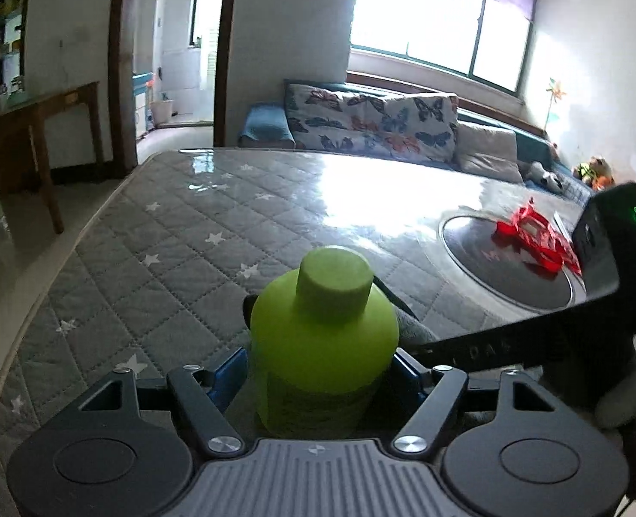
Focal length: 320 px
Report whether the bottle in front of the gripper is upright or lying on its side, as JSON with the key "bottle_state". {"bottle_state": "upright"}
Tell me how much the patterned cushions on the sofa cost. I can't tell what the cushions cost from the photo.
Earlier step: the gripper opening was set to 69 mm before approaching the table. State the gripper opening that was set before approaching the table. The gripper opening was set to 69 mm.
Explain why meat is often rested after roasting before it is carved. Resting lets the juices settle back through the meat, so less liquid runs out when it is carved.
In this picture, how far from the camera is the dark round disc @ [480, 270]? Close to 36cm.
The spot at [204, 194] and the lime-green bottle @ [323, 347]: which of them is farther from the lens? Farther: the spot at [204, 194]
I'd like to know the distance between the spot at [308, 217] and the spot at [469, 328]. ~23cm
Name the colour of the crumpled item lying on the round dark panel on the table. It is red.
